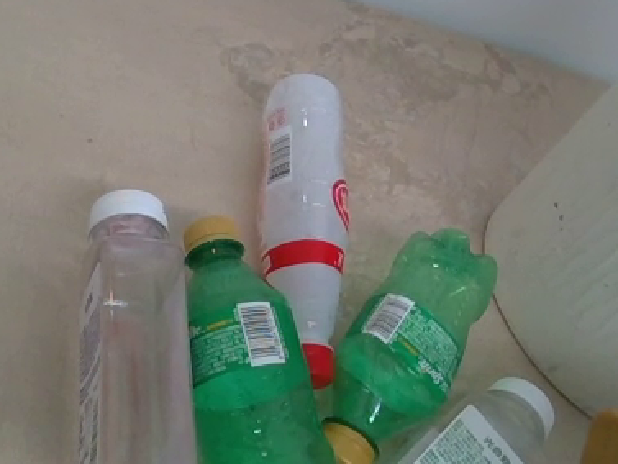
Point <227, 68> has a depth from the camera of 0.493 meters.
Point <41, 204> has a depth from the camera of 0.351 meters.
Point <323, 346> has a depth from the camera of 0.348 meters.
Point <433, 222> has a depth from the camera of 0.496 meters.
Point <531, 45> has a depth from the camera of 0.742 meters.
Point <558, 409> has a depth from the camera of 0.442 meters.
